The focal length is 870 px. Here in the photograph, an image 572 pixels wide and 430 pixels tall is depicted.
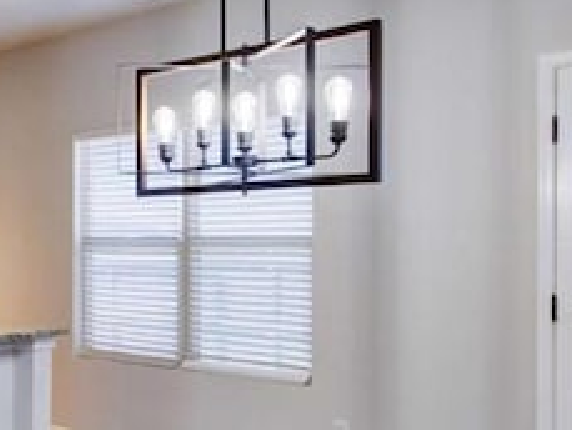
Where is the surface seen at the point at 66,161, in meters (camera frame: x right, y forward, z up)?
(-1.46, 5.68, 0.36)

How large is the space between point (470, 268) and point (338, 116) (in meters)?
1.78

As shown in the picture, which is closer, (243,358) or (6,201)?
(243,358)

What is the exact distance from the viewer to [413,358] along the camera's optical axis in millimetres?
4236

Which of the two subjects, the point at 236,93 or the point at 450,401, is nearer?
the point at 236,93

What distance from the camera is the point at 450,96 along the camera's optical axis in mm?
4210

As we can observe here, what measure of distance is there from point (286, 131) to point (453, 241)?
1740mm

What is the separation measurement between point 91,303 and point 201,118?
3.05 metres

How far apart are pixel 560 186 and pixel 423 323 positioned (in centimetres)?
85

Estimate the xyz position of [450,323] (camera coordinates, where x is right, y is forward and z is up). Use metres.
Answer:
(0.73, 4.15, -0.51)

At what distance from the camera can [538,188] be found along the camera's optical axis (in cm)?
395

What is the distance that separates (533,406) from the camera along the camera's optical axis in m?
3.92

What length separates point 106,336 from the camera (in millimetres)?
5494

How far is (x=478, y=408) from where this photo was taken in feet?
13.3

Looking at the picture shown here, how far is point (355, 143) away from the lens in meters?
4.42

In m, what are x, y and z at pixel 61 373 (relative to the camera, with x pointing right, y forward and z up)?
(-1.51, 5.65, -1.07)

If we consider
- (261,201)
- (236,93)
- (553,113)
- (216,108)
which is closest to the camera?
(236,93)

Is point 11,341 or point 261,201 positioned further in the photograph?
point 261,201

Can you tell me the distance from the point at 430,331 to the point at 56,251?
272 centimetres

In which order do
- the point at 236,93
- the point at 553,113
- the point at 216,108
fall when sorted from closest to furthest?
the point at 236,93 < the point at 216,108 < the point at 553,113

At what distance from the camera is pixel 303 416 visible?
180 inches

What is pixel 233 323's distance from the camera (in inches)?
194

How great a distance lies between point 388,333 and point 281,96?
1996mm
